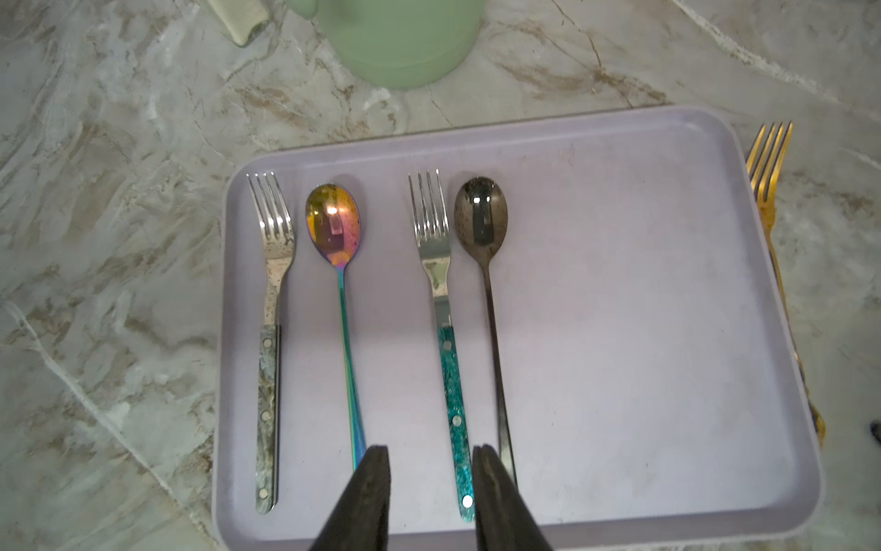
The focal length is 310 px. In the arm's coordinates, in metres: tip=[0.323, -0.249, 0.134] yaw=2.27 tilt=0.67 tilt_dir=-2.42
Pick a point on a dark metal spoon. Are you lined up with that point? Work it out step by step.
Dark metal spoon: at (482, 207)
Spot straight below the gripper: (440, 397)
Offset right in the picture ≈ 0.030 m
Offset up in the picture ≈ 0.120 m
Picture right, in the arm's axes = (cos(yaw), sin(yaw)) = (cos(2.27), sin(2.27)) = (-0.644, 0.765)
Picture up, in the arm's axes = (-sin(yaw), cos(yaw)) = (-0.765, -0.644)
Move = offset right × picture right + offset up × picture up = 0.030 × (-0.644, 0.765) + 0.120 × (-0.765, -0.644) = (-0.111, -0.054) m
Target = tip + move = (0.323, -0.249) + (-0.111, -0.054) = (0.212, -0.303) m
Distance to move = √((-0.111)² + (-0.054)²) = 0.123 m
Lined up (within 0.02 m)? 0.123 ≥ 0.02, so no
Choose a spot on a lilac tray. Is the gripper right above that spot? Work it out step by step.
Lilac tray: at (662, 431)
Spot straight below the gripper: (440, 397)
Offset right in the picture ≈ 0.146 m
Offset up in the picture ≈ -0.019 m
Picture right, in the arm's axes = (cos(yaw), sin(yaw)) = (cos(2.27), sin(2.27)) = (-0.644, 0.765)
Picture up, in the arm's axes = (-sin(yaw), cos(yaw)) = (-0.765, -0.644)
Move = offset right × picture right + offset up × picture up = 0.146 × (-0.644, 0.765) + (-0.019) × (-0.765, -0.644) = (-0.079, 0.124) m
Target = tip + move = (0.323, -0.249) + (-0.079, 0.124) = (0.244, -0.125) m
Distance to move = √((-0.079)² + 0.124²) = 0.147 m
Lined up (within 0.02 m)? 0.147 ≥ 0.02, so no
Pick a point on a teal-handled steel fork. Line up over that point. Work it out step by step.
Teal-handled steel fork: at (429, 221)
Spot straight below the gripper: (440, 397)
Offset right in the picture ≈ -0.007 m
Offset up in the picture ≈ 0.119 m
Picture right, in the arm's axes = (cos(yaw), sin(yaw)) = (cos(2.27), sin(2.27)) = (-0.644, 0.765)
Picture up, in the arm's axes = (-sin(yaw), cos(yaw)) = (-0.765, -0.644)
Move = offset right × picture right + offset up × picture up = -0.007 × (-0.644, 0.765) + 0.119 × (-0.765, -0.644) = (-0.087, -0.082) m
Target = tip + move = (0.323, -0.249) + (-0.087, -0.082) = (0.236, -0.331) m
Distance to move = √((-0.087)² + (-0.082)²) = 0.120 m
Lined up before moving (within 0.02 m)? 0.120 ≥ 0.02, so no
